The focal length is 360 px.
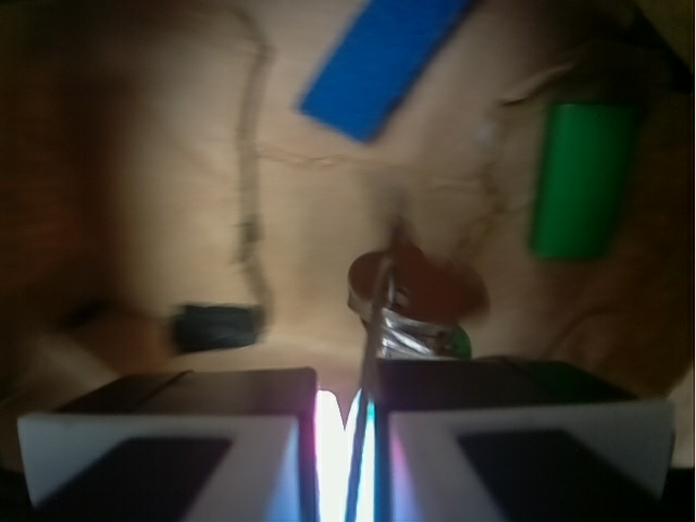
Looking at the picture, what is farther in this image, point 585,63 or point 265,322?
point 265,322

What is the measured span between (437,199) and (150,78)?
137mm

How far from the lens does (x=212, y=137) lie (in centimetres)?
15.7

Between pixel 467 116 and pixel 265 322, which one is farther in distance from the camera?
pixel 265 322

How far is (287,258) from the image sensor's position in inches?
6.86

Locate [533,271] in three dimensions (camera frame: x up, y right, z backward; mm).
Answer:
(-2, 95, -165)

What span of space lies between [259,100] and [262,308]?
0.324 feet

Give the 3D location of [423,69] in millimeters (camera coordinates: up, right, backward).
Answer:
(79, 37, -141)

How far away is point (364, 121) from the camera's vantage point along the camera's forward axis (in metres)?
0.15

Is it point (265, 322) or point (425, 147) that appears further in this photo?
point (265, 322)

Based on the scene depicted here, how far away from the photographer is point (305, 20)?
137 mm

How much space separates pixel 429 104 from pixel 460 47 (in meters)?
0.03

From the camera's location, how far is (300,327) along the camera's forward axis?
187 mm

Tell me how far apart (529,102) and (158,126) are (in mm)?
160

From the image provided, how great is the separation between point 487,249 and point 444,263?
22 millimetres

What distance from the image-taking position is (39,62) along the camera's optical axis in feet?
0.48

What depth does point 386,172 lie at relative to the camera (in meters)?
0.16

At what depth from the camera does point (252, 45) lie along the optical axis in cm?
14.2

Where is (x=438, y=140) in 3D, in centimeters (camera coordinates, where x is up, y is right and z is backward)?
(5.3, 4.6, -15.1)

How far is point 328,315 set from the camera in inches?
7.21

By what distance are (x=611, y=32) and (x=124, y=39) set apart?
0.20 meters
